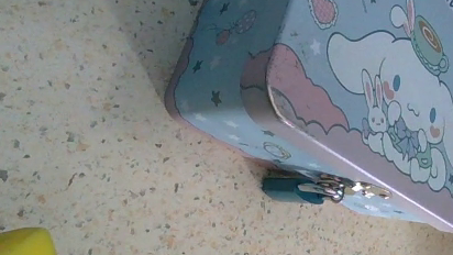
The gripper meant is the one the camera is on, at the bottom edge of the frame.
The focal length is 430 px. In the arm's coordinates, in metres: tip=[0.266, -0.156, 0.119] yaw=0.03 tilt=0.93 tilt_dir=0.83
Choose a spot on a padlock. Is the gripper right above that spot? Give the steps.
Padlock: at (290, 186)
Where the gripper would land: (83, 207)
Offset right in the image ≈ 0.097 m
Offset up in the image ≈ 0.006 m
Image right, in the arm's axes = (cos(yaw), sin(yaw)) = (cos(0.03), sin(0.03)) = (1.000, 0.030)
Image up, in the arm's axes = (-sin(yaw), cos(yaw)) = (-0.030, 1.000)
Move = offset right · image right + offset up · image up = 0.097 · (1.000, 0.030) + 0.006 · (-0.030, 1.000) = (0.097, 0.009) m
New position = tip + move = (0.266, -0.156) + (0.097, 0.009) = (0.363, -0.147) m
Distance to move = √(0.097² + 0.009²) = 0.097 m
Lined up (within 0.02 m)? 0.097 ≥ 0.02, so no
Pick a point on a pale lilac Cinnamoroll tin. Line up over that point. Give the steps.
Pale lilac Cinnamoroll tin: at (345, 52)
Where the gripper would land: (83, 207)
Offset right in the image ≈ 0.073 m
Offset up in the image ≈ 0.063 m
Image right, in the arm's axes = (cos(yaw), sin(yaw)) = (cos(0.03), sin(0.03)) = (1.000, 0.030)
Image up, in the arm's axes = (-sin(yaw), cos(yaw)) = (-0.030, 1.000)
Move = offset right · image right + offset up · image up = 0.073 · (1.000, 0.030) + 0.063 · (-0.030, 1.000) = (0.071, 0.065) m
New position = tip + move = (0.266, -0.156) + (0.071, 0.065) = (0.337, -0.091) m
Distance to move = √(0.071² + 0.065²) = 0.096 m
Already lined up (within 0.02 m)? 0.096 ≥ 0.02, so no
